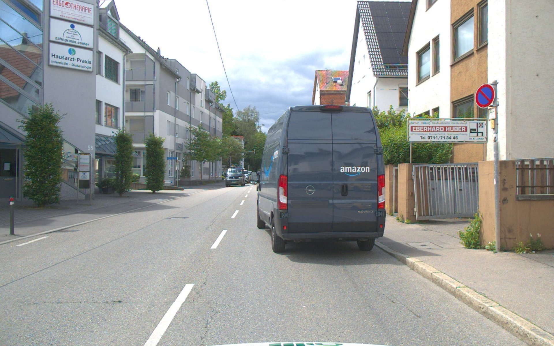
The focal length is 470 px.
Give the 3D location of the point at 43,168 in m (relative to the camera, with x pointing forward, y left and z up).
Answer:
(18.32, 9.35, 0.07)

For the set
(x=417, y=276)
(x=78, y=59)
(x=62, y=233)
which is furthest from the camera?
(x=78, y=59)

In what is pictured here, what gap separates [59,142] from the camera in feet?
62.2

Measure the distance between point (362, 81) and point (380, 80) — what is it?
4.14m

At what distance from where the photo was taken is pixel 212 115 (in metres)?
69.3

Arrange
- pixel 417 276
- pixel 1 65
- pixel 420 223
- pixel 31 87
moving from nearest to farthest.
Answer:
pixel 417 276
pixel 420 223
pixel 1 65
pixel 31 87

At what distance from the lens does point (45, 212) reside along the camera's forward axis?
17227 millimetres

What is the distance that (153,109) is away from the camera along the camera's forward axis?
44.7 m

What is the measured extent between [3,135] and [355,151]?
18250mm

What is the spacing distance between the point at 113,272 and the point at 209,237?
3804mm

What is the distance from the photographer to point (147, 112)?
1765 inches

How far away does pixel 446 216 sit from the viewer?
1358 centimetres

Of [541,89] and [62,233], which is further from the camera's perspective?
[541,89]

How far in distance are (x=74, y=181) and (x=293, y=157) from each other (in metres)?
17.7

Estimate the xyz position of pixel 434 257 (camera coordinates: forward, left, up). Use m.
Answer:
(7.87, -2.59, -1.41)

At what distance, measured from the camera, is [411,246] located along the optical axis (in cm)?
966

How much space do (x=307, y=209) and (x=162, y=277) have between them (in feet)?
8.93

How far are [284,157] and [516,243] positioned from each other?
4.29 m

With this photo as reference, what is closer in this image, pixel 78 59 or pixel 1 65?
pixel 1 65

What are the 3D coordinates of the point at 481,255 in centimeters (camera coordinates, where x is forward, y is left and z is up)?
(782, -336, -137)

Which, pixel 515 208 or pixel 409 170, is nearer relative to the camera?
pixel 515 208

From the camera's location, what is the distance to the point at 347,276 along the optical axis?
7.02m

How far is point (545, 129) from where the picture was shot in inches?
546
